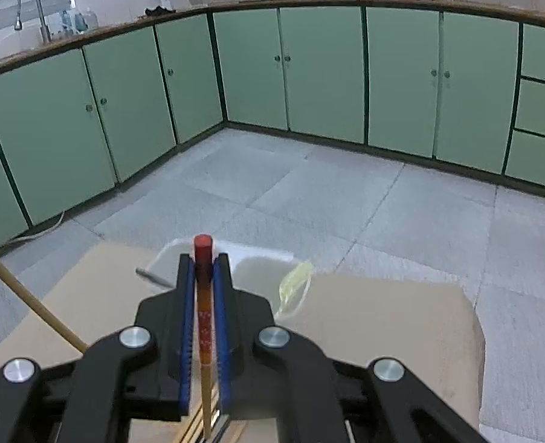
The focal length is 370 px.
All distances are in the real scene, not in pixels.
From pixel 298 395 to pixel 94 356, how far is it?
44 mm

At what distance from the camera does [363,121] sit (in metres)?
1.77

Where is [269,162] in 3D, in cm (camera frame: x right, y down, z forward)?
(-1.2, -29.5, 186.8)

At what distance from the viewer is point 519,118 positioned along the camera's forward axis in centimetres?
129.7

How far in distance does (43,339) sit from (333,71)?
1687mm

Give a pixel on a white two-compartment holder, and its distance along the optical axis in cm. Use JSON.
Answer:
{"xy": [262, 264], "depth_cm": 35.7}

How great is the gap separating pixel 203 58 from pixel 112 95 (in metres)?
0.67

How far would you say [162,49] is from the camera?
1.69 meters

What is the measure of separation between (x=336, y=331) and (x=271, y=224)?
1.03 meters

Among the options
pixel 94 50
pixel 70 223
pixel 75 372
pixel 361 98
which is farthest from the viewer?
pixel 361 98

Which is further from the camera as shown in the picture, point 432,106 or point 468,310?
point 432,106

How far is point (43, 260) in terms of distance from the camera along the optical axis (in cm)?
130.2

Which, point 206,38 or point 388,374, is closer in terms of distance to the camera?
point 388,374

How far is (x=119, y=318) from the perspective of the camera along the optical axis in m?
0.44

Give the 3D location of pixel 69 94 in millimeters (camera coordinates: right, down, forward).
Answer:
(-846, -529, 1329)

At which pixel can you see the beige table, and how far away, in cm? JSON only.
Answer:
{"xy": [394, 314], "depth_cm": 43.0}

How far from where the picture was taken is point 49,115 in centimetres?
129.0

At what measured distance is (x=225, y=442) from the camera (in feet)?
1.02

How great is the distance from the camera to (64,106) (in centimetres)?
132.7
